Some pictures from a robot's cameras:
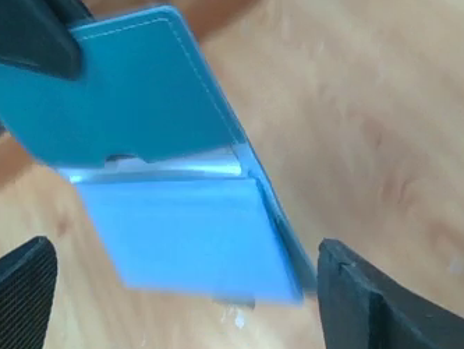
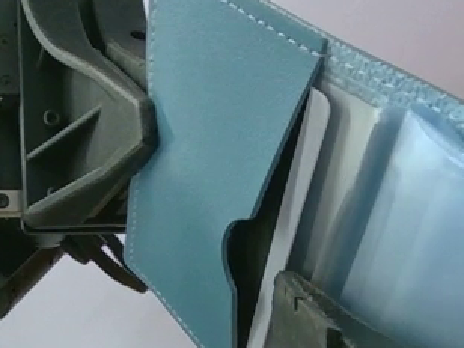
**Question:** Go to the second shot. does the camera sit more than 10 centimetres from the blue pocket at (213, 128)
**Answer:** Yes.

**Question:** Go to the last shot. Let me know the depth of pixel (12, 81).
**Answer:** About 25 centimetres.

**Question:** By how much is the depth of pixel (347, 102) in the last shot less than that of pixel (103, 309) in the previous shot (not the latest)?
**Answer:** 35 centimetres.

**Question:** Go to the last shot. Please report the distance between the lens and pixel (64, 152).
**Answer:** About 23 centimetres.

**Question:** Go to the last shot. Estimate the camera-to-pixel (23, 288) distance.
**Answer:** About 36 centimetres.

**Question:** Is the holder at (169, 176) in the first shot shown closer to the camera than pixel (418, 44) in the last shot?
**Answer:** Yes.

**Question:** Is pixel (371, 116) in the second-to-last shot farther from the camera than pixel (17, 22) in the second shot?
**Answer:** Yes.

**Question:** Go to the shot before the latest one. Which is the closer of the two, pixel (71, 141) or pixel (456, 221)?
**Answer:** Pixel (71, 141).

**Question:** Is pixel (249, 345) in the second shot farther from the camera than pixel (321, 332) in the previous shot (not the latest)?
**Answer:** No.

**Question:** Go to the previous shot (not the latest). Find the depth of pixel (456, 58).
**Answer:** About 47 centimetres.

